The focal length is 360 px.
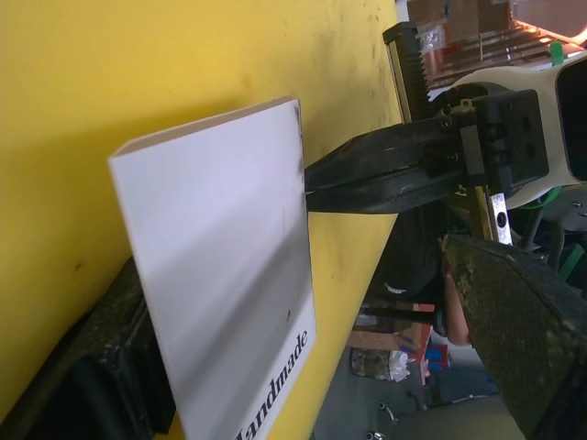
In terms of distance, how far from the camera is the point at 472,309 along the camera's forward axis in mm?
86

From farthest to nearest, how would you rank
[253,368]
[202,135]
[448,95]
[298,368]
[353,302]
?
[353,302], [448,95], [298,368], [253,368], [202,135]

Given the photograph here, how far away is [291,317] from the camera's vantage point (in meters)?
0.102

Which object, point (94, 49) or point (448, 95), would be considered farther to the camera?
point (448, 95)

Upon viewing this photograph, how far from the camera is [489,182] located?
0.133m

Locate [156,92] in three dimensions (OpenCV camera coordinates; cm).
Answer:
(-3.2, -2.9, 8.1)

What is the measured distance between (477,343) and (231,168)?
0.228 feet

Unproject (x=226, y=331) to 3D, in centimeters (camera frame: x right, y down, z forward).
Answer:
(-1.4, 2.2, 7.0)

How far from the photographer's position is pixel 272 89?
128 millimetres

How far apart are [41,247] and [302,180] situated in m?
0.063

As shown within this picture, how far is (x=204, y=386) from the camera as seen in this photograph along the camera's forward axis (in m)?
0.064

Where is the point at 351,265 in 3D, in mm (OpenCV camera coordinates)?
(30, 24, 193)

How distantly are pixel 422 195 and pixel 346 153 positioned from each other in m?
0.035

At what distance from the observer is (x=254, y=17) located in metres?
0.121

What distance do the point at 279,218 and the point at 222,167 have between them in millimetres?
28

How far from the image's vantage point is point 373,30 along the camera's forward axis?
0.879 feet

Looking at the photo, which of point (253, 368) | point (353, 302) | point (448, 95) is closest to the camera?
point (253, 368)

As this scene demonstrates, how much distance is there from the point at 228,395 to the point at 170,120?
6.2cm

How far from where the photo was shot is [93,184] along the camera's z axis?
67 mm

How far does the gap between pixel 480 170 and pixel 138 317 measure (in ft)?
0.405

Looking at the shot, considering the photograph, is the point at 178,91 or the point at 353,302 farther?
the point at 353,302

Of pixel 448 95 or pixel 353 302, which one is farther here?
pixel 353 302

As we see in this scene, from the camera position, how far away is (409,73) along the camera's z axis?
165 mm
